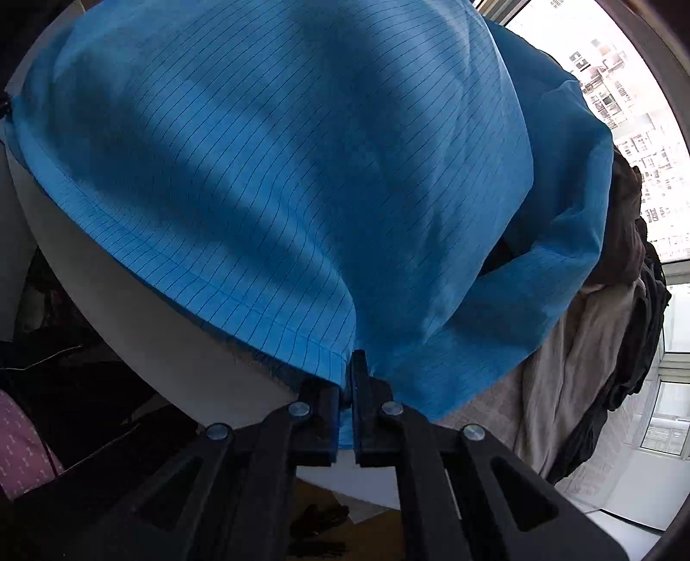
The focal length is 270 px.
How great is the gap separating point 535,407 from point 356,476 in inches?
8.69

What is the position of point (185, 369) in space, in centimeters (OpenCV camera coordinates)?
(-13.4, 6.8, 18.4)

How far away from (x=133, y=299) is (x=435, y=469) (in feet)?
0.824

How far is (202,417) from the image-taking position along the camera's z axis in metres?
0.179

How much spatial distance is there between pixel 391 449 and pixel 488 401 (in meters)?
0.230

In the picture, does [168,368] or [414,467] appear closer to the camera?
[414,467]

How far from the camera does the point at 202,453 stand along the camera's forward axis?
5.5 cm

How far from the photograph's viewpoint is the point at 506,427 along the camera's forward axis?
0.767 feet

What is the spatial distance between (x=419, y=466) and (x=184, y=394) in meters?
0.206

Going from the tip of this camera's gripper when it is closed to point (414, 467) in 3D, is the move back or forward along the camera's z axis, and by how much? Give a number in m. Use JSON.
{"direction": "back", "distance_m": 0.078}

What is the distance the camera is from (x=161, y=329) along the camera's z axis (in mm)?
183

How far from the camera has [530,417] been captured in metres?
0.230

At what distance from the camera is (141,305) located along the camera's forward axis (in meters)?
0.181

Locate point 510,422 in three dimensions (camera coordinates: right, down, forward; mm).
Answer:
(190, 157, 236)

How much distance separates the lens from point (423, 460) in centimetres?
5.3

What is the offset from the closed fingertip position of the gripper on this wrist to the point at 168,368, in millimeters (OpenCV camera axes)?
(-152, 32, 51)

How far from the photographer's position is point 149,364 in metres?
0.176

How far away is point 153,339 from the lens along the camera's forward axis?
7.10 inches

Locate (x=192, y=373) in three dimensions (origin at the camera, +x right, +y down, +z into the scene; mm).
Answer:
(-127, 71, 184)
